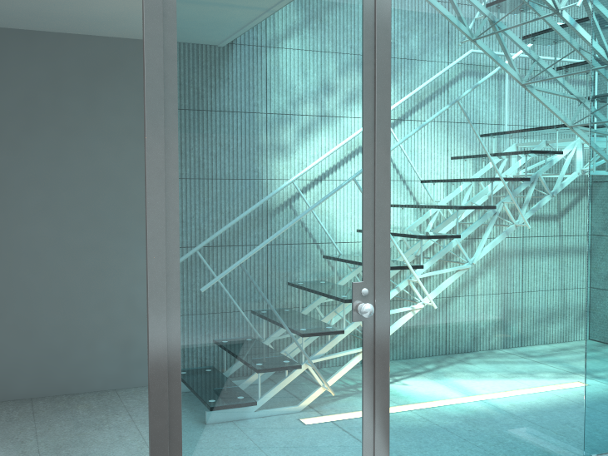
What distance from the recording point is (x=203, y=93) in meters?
2.40

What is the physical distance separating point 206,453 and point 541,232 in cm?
155

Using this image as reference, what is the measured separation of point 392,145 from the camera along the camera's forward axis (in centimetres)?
266

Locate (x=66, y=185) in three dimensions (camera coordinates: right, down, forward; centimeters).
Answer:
(-131, -23, 415)

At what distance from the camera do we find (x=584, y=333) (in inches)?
120

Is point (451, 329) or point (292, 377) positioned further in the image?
point (451, 329)

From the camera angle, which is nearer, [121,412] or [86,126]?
[121,412]

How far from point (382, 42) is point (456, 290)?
963 millimetres

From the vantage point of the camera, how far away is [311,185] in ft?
8.38

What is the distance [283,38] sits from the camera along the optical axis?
8.19 feet

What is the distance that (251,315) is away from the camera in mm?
2494

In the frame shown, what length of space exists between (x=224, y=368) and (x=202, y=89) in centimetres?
92

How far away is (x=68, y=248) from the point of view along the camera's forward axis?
13.7 feet

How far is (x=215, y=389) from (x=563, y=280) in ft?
4.90

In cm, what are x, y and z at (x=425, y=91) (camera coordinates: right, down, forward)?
(45, -50, 270)

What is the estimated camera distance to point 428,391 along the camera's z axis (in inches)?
109

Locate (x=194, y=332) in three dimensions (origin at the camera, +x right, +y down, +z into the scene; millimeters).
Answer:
(-358, 341, 2423)

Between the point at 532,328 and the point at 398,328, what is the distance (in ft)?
2.03

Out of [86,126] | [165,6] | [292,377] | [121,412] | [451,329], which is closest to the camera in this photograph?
[165,6]

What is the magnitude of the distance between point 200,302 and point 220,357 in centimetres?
20

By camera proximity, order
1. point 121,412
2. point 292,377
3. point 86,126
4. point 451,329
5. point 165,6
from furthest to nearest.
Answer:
point 86,126, point 121,412, point 451,329, point 292,377, point 165,6

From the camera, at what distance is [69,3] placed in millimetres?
3489
